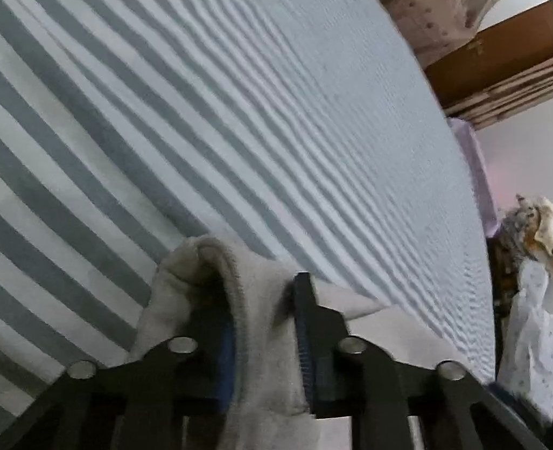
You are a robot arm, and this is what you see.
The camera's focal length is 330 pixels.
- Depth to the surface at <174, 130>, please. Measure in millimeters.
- 134 millimeters
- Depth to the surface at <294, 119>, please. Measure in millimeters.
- 213 millimeters
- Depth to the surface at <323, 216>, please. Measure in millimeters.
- 209 millimeters
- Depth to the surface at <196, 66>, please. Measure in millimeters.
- 154 millimeters
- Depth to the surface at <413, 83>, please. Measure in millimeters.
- 716 millimeters
